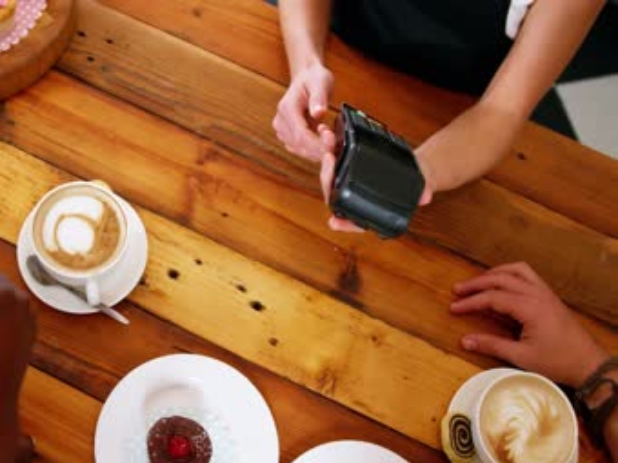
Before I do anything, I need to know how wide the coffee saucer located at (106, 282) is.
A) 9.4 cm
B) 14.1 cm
B

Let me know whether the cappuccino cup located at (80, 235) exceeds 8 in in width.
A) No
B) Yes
A

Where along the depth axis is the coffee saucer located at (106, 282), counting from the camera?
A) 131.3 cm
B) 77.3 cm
A

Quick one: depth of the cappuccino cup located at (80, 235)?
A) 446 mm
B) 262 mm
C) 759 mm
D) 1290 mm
D

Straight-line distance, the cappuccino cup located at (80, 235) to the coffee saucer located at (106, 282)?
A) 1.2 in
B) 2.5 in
B

